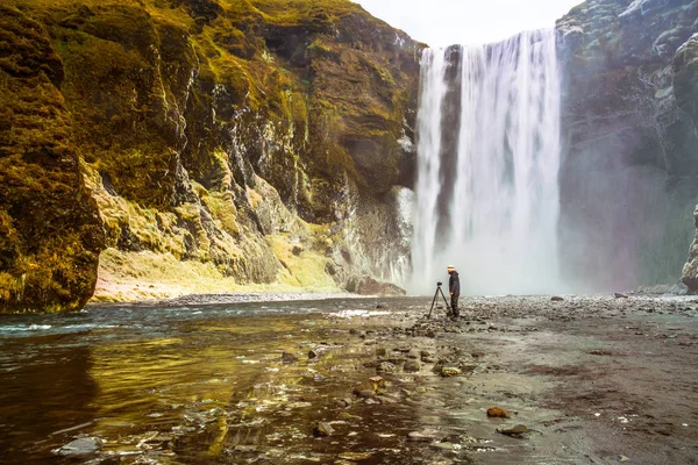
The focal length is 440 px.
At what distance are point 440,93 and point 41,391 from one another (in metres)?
66.7

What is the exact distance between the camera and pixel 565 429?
13.6 ft

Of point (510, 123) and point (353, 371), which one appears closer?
point (353, 371)

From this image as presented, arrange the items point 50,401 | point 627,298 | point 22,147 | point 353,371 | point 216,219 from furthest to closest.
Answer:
point 216,219 → point 627,298 → point 22,147 → point 353,371 → point 50,401

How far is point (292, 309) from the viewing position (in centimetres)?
2430

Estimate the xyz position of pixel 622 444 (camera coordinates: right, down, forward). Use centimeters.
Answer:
(232, 179, 372)

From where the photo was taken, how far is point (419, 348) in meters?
9.59

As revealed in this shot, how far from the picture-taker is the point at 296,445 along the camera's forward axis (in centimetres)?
375

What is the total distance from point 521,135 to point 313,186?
96.2 feet

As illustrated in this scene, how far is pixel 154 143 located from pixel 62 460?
124ft

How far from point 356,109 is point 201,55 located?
21.8m

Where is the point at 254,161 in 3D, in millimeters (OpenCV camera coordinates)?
(-11360, -8573, 52781)

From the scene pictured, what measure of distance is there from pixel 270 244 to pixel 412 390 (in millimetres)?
44824

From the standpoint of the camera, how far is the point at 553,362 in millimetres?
7863

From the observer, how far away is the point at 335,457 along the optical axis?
3459mm

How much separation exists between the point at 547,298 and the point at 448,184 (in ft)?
100

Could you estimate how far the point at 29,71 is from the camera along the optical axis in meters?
22.2

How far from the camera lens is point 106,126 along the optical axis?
34.9 metres

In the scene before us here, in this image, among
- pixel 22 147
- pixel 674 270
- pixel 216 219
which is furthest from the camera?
pixel 674 270

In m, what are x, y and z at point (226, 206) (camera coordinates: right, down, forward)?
(-12.09, -2.58, 43.38)

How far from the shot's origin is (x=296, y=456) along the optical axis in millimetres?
3500

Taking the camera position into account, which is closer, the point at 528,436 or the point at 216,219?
the point at 528,436

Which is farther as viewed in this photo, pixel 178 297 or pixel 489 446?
pixel 178 297
